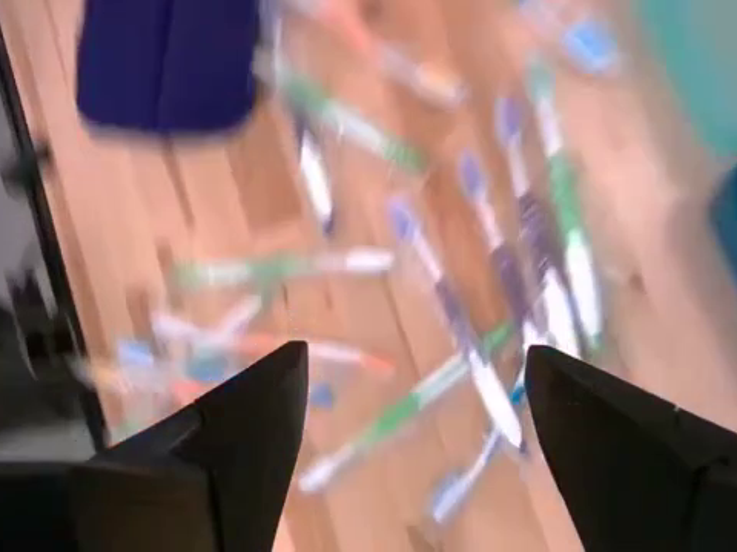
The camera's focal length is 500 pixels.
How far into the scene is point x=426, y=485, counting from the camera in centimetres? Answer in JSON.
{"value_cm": 33.0}
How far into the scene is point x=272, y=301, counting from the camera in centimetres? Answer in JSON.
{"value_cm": 36.8}
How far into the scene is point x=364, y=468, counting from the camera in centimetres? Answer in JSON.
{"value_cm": 34.4}
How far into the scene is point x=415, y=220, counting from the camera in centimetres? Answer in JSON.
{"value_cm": 33.5}
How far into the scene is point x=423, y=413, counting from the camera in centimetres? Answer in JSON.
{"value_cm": 33.1}
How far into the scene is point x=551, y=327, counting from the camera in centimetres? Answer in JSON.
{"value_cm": 29.1}
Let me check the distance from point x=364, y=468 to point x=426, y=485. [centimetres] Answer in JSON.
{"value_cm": 4.4}
